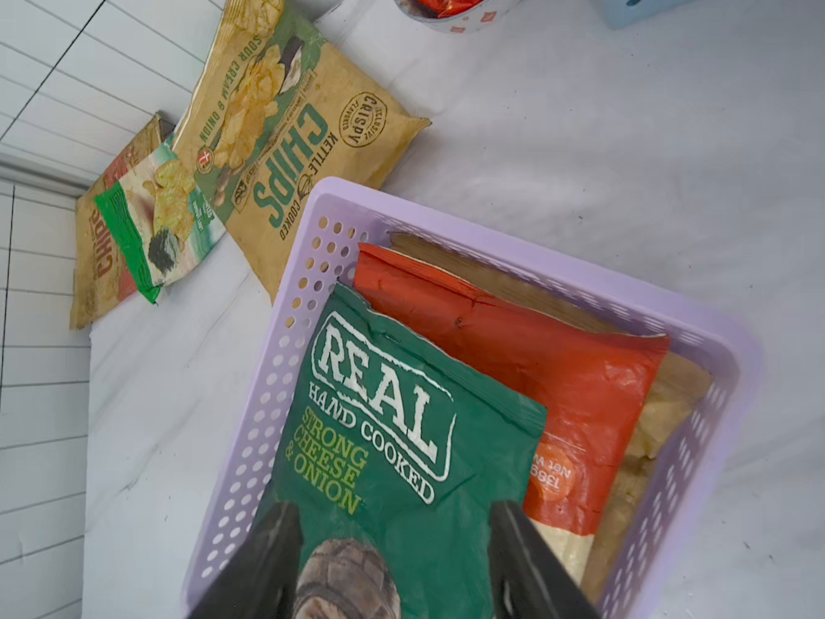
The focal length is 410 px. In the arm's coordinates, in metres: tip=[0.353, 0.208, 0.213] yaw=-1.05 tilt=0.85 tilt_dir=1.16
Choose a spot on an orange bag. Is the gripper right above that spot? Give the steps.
Orange bag: pixel (521, 355)
Where the gripper would land: (538, 447)
Error right in the picture ≈ -0.009 m
Error up in the picture ≈ 0.040 m
Picture right, in the arm's axes = (cos(yaw), sin(yaw)) = (cos(-1.05), sin(-1.05)) = (0.498, -0.867)
Picture up, in the arm's axes = (-sin(yaw), cos(yaw)) = (0.867, 0.498)
Move = error right · picture right + error up · picture up = -0.009 · (0.498, -0.867) + 0.040 · (0.867, 0.498) = (0.030, 0.028) m
Target = tip + move = (0.353, 0.208) + (0.030, 0.028) = (0.383, 0.236) m
Distance to move = √(0.030² + 0.028²) = 0.041 m
Lined up (within 0.02 m)? 0.041 ≥ 0.02, so no
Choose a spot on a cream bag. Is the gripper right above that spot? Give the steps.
Cream bag: pixel (671, 404)
Where the gripper would land: (538, 447)
Error right in the picture ≈ 0.053 m
Error up in the picture ≈ 0.019 m
Picture right, in the arm's axes = (cos(yaw), sin(yaw)) = (cos(-1.05), sin(-1.05)) = (0.498, -0.867)
Picture up, in the arm's axes = (-sin(yaw), cos(yaw)) = (0.867, 0.498)
Move = error right · picture right + error up · picture up = 0.053 · (0.498, -0.867) + 0.019 · (0.867, 0.498) = (0.043, -0.036) m
Target = tip + move = (0.353, 0.208) + (0.043, -0.036) = (0.396, 0.172) m
Distance to move = √(0.043² + (-0.036)²) = 0.056 m
Lined up (within 0.02 m)? 0.056 ≥ 0.02, so no
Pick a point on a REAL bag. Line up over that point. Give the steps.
REAL bag: pixel (393, 431)
Where the gripper would land: (538, 447)
Error right in the picture ≈ -0.082 m
Error up in the picture ≈ 0.000 m
Picture right, in the arm's axes = (cos(yaw), sin(yaw)) = (cos(-1.05), sin(-1.05)) = (0.498, -0.867)
Picture up, in the arm's axes = (-sin(yaw), cos(yaw)) = (0.867, 0.498)
Move = error right · picture right + error up · picture up = -0.082 · (0.498, -0.867) + 0.000 · (0.867, 0.498) = (-0.041, 0.071) m
Target = tip + move = (0.353, 0.208) + (-0.041, 0.071) = (0.312, 0.279) m
Distance to move = √((-0.041)² + 0.071²) = 0.082 m
Lined up before the move (within 0.02 m)? 0.082 ≥ 0.02, so no
